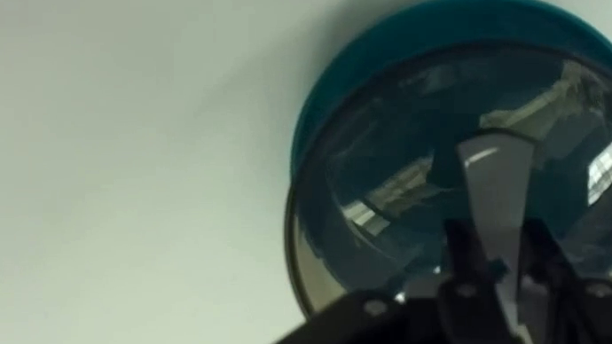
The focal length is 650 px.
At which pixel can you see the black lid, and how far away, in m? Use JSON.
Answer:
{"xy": [404, 163], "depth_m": 0.186}

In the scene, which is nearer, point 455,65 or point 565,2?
point 455,65

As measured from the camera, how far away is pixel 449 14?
0.197 metres

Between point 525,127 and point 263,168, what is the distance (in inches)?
3.87

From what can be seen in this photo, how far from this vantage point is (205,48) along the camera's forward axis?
222 mm

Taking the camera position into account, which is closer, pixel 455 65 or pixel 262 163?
pixel 455 65

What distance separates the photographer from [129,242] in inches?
10.05

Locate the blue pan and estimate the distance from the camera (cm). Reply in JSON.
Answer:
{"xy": [458, 18], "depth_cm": 19.6}

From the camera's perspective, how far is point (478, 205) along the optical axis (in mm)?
166

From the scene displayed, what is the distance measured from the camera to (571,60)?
0.168 meters

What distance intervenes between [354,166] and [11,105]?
12.7 centimetres

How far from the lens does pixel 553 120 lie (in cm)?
17.2

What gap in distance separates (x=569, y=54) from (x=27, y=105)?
180mm

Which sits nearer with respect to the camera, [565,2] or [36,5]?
[565,2]

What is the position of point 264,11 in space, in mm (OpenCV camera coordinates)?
(-13, -52, 214)

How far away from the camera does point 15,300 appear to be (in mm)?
272

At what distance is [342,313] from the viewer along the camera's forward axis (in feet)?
0.388

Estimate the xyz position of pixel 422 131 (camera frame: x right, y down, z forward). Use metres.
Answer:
(0.033, -0.011, 0.182)
